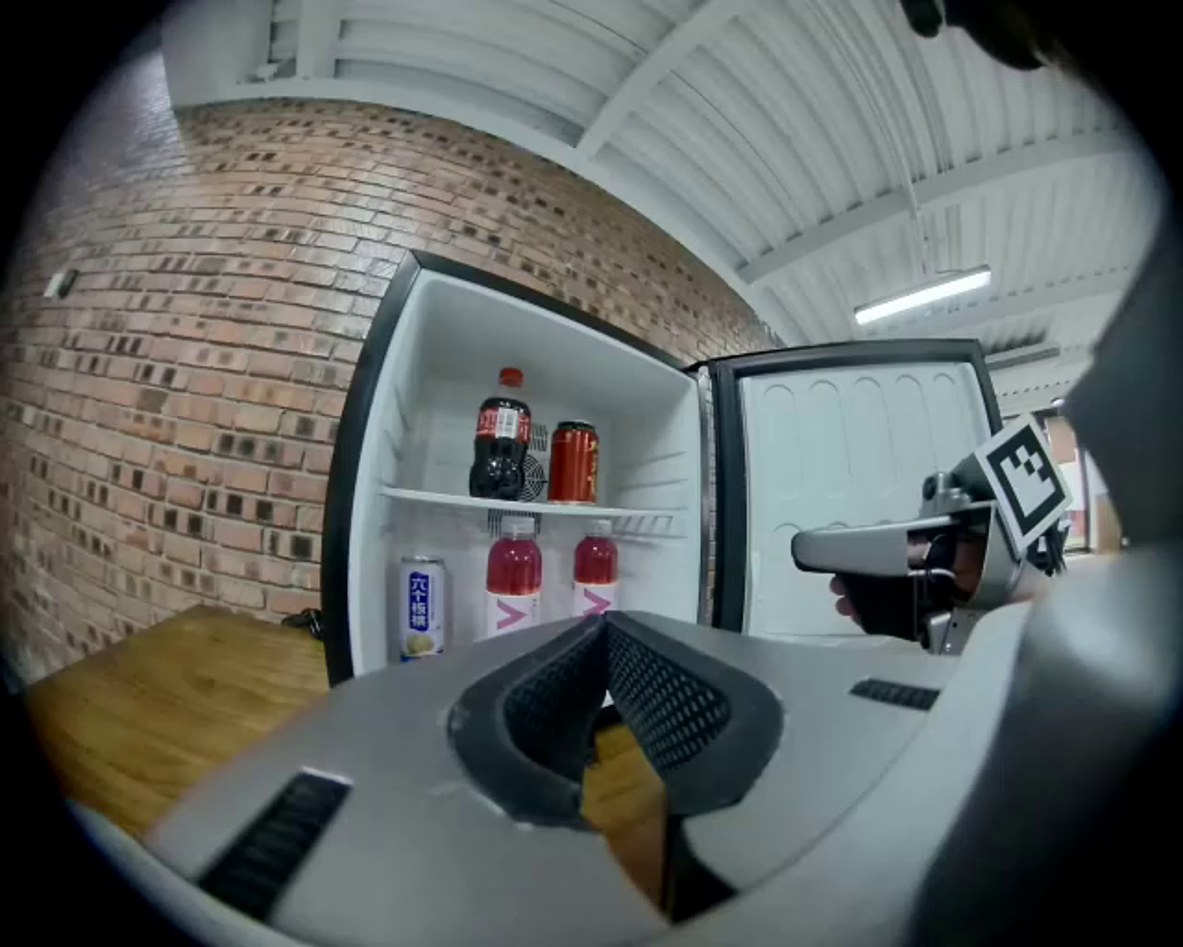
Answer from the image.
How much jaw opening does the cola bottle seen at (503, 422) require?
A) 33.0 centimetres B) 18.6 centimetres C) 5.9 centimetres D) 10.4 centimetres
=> C)
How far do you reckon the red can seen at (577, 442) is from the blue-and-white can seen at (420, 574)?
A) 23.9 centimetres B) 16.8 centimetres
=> A)
